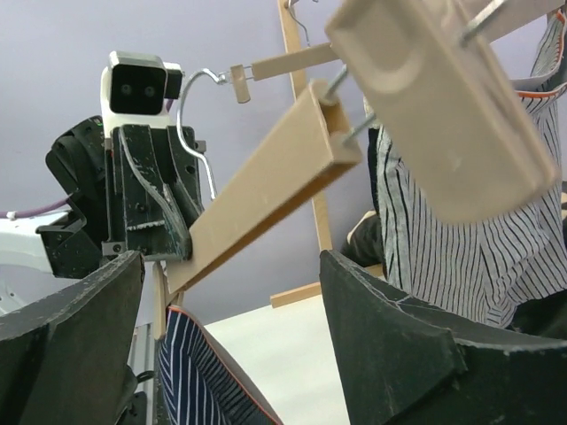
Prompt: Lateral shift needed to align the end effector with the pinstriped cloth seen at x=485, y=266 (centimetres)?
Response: right 18.8

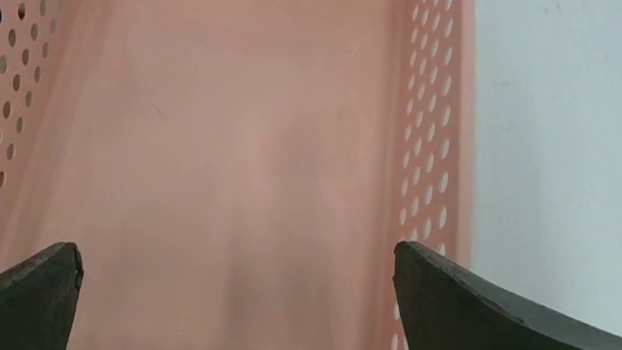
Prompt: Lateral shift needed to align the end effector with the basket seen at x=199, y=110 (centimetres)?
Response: left 2.1

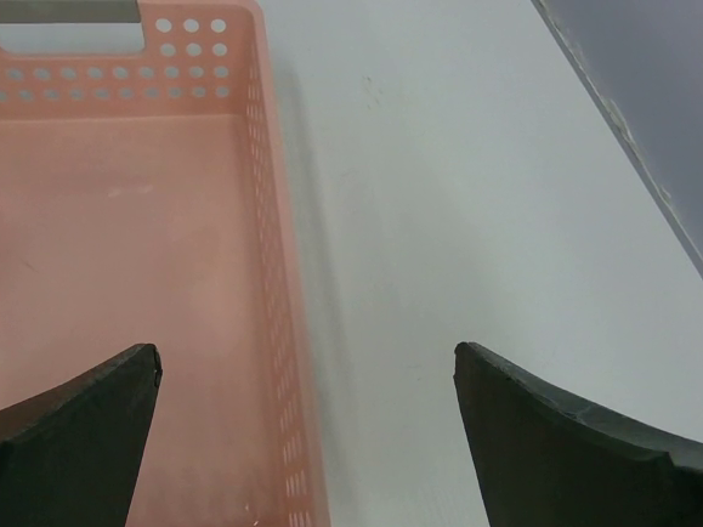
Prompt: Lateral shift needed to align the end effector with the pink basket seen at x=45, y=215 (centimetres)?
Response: left 15.3

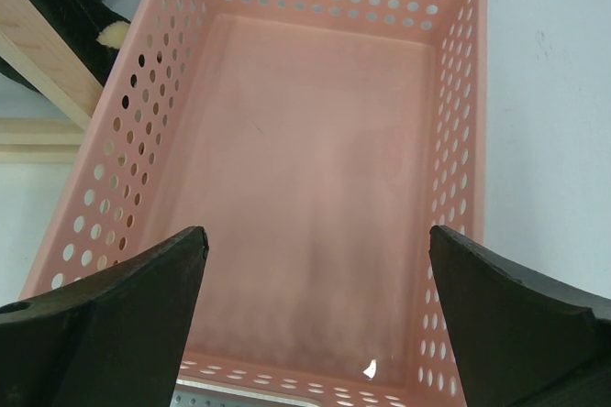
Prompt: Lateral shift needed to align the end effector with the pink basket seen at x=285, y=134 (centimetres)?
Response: left 2.4

